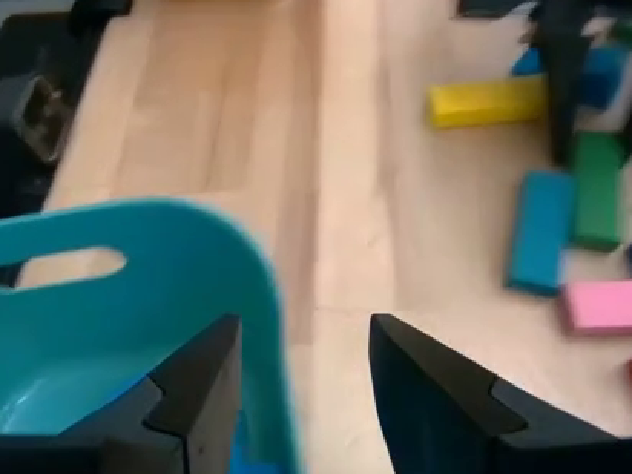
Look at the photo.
<question>Would a ruler show the green bar @ 597,158 as wider than 1.6 inches? (Y/N)</question>
<answer>N</answer>
<question>If you measured straight from the blue bar block @ 546,206 to the green bar @ 597,158 with a ruler, what would you get? A rough figure will do. Don't use digits.</question>
<answer>two inches</answer>
<question>Say the depth of the blue bar block @ 546,206. A rough figure will do. Don't use digits.</question>
<answer>eleven inches</answer>
<question>How much distance separates the camera from the green bar @ 597,158? A rough figure will do. Don't use digits.</question>
<answer>eleven inches</answer>
